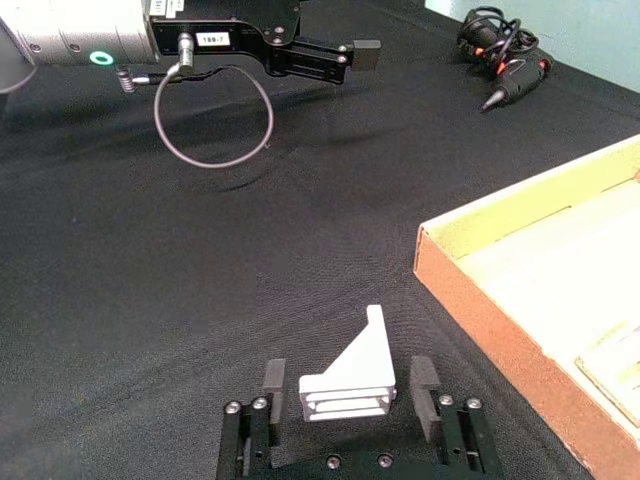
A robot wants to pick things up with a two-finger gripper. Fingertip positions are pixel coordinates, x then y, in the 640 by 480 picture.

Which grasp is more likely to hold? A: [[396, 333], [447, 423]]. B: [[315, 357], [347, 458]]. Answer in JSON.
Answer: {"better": "B", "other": "finger_hits_object"}

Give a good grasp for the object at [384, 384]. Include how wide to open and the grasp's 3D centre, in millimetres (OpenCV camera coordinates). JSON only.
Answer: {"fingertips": [[351, 320], [379, 439]], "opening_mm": 61, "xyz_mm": [22, 65, 191]}

